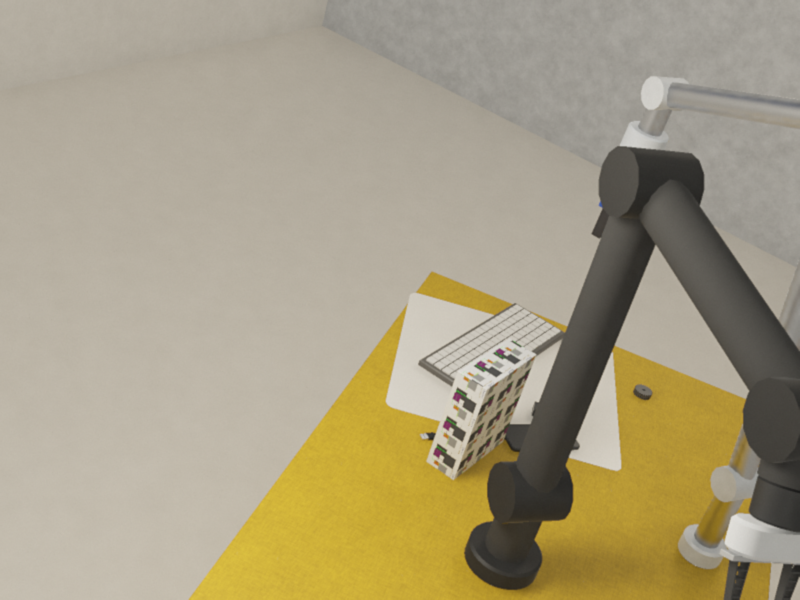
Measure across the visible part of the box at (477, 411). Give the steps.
Physical size ~ 24.9 cm
Endpoints: (452, 478), (506, 340)
Size in pixels = sqrt((506 - 452)**2 + (478 - 340)**2) = 148 px
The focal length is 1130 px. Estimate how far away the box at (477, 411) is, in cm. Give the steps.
Depth = focal length * physical size / size in pixels = 1130 * 24.9 / 148 = 190.1 cm
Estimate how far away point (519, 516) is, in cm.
162.1
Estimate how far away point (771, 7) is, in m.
4.80
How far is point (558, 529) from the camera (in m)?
1.84
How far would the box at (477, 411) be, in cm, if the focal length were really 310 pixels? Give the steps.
Depth = focal length * physical size / size in pixels = 310 * 24.9 / 148 = 52.2 cm
